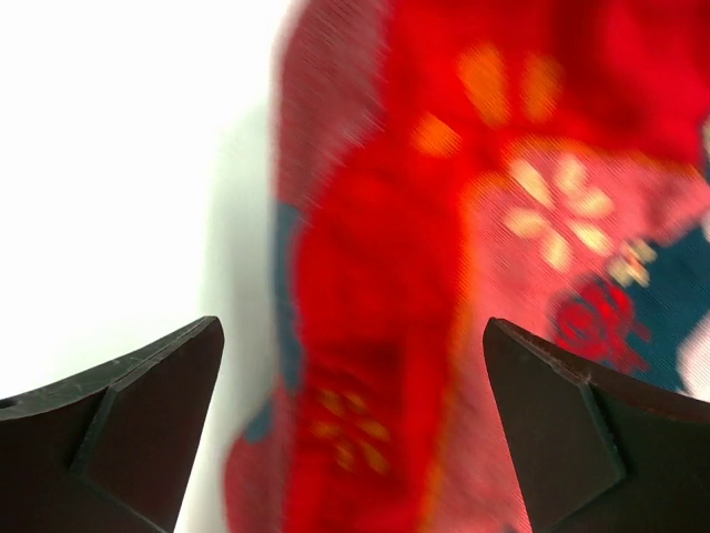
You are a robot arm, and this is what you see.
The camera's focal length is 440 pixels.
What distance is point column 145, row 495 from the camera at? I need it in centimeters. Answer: That's 9.5 centimeters.
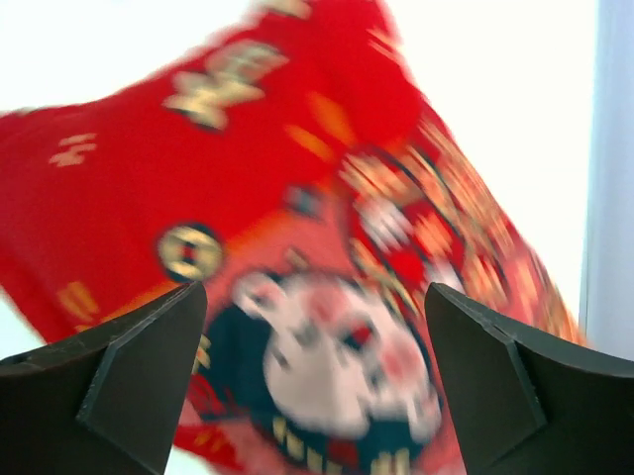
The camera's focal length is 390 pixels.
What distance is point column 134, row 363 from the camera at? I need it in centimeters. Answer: That's 9.1 centimeters.
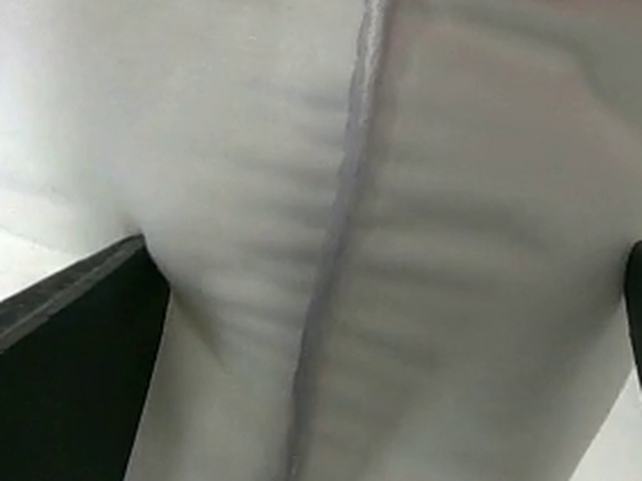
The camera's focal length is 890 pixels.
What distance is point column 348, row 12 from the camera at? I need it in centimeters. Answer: That's 12.1 centimeters.
